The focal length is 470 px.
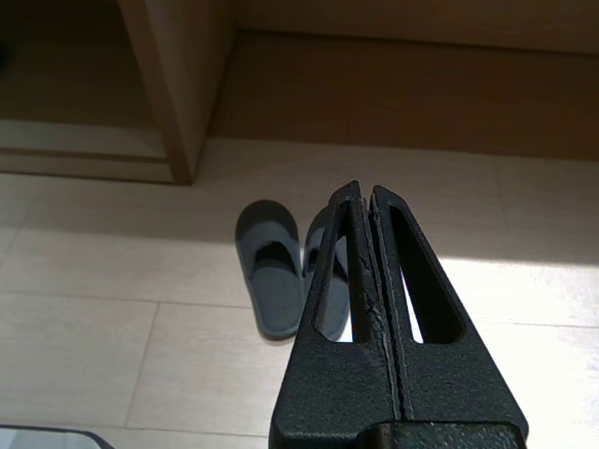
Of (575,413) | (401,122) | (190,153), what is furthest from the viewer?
(401,122)

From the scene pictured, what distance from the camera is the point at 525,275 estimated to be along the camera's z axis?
0.807 m

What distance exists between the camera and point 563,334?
743mm

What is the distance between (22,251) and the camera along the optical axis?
33.33 inches

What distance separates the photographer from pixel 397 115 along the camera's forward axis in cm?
103.8

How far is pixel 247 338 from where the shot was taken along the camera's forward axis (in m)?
0.754

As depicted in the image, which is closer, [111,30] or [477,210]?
[477,210]

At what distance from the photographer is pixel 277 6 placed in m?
1.158

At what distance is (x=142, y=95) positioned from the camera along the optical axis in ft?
3.173

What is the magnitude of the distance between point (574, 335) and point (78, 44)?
3.815ft

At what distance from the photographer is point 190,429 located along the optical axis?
0.677m

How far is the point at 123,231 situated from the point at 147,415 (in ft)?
1.101

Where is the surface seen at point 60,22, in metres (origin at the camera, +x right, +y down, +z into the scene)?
(-0.557, -0.472, 1.110)

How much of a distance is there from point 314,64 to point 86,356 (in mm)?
802

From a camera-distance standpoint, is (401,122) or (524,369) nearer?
(524,369)

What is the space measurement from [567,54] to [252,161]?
88.3 centimetres

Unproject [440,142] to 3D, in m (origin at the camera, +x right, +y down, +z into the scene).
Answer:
(0.305, -0.180, 0.991)

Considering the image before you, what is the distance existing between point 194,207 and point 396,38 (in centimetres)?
70.2

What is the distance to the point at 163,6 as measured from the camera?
69.2cm

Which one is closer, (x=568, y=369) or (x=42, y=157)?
(x=568, y=369)

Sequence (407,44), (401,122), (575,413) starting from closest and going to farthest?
(575,413) < (401,122) < (407,44)

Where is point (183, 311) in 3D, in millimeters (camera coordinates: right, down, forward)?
(-189, 143, 781)

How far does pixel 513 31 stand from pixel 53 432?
123.9 cm
